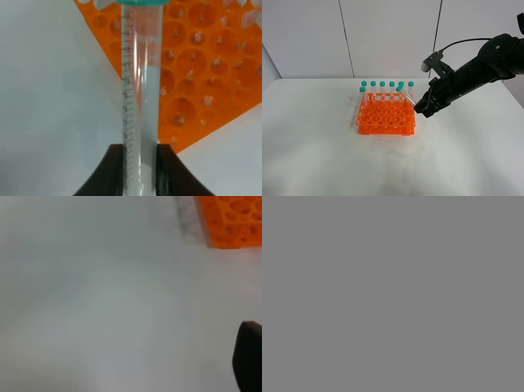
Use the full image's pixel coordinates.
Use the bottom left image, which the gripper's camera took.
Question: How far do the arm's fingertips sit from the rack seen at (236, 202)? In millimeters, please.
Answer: 344

